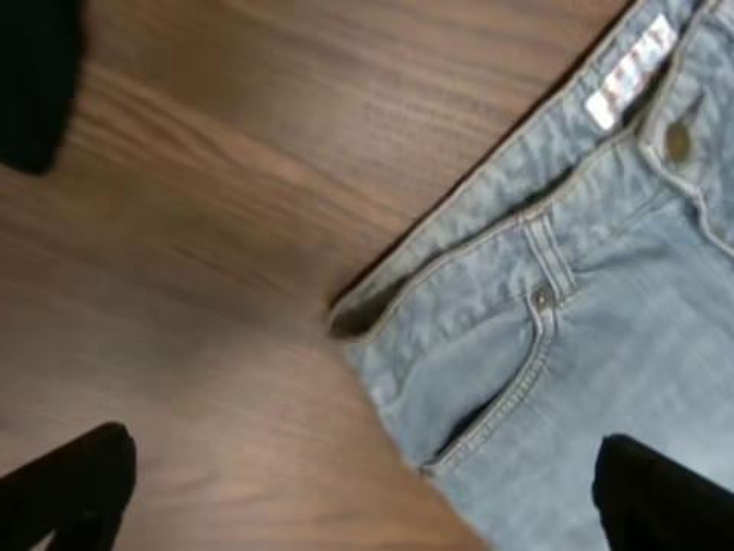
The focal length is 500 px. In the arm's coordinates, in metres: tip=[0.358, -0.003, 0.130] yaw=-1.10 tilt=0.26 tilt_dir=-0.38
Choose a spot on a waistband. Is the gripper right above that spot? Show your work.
Waistband: pixel (528, 215)
Going straight down, the gripper lands at: (308, 265)
Offset right in the image ≈ 0.106 m
Offset up in the image ≈ 0.020 m
Image right, in the arm's axes = (cos(yaw), sin(yaw)) = (cos(-1.10), sin(-1.10)) = (0.454, -0.891)
Image up, in the arm's axes = (-sin(yaw), cos(yaw)) = (0.891, 0.454)
Move = offset right · image right + offset up · image up = 0.106 · (0.454, -0.891) + 0.020 · (0.891, 0.454) = (0.066, -0.085) m
Target = tip + move = (0.358, -0.003) + (0.066, -0.085) = (0.424, -0.088) m
Distance to move = √(0.066² + (-0.085)²) = 0.108 m
Lined up (within 0.02 m)? 0.108 ≥ 0.02, so no
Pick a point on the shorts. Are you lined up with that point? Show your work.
Shorts: pixel (613, 296)
Going straight down, the gripper lands at: (308, 265)
Offset right in the image ≈ 0.159 m
Offset up in the image ≈ -0.024 m
Image right, in the arm's axes = (cos(yaw), sin(yaw)) = (cos(-1.10), sin(-1.10)) = (0.454, -0.891)
Image up, in the arm's axes = (-sin(yaw), cos(yaw)) = (0.891, 0.454)
Move = offset right · image right + offset up · image up = 0.159 · (0.454, -0.891) + (-0.024) · (0.891, 0.454) = (0.051, -0.153) m
Target = tip + move = (0.358, -0.003) + (0.051, -0.153) = (0.409, -0.156) m
Distance to move = √(0.051² + (-0.153)²) = 0.161 m
Lined up (within 0.02 m)? 0.161 ≥ 0.02, so no
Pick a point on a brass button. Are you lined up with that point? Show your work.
Brass button: pixel (678, 132)
Going straight down, the gripper lands at: (308, 265)
Offset right in the image ≈ 0.180 m
Offset up in the image ≈ 0.060 m
Image right, in the arm's axes = (cos(yaw), sin(yaw)) = (cos(-1.10), sin(-1.10)) = (0.454, -0.891)
Image up, in the arm's axes = (-sin(yaw), cos(yaw)) = (0.891, 0.454)
Move = offset right · image right + offset up · image up = 0.180 · (0.454, -0.891) + 0.060 · (0.891, 0.454) = (0.135, -0.133) m
Target = tip + move = (0.358, -0.003) + (0.135, -0.133) = (0.493, -0.136) m
Distance to move = √(0.135² + (-0.133)²) = 0.190 m
Lined up (within 0.02 m)? 0.190 ≥ 0.02, so no
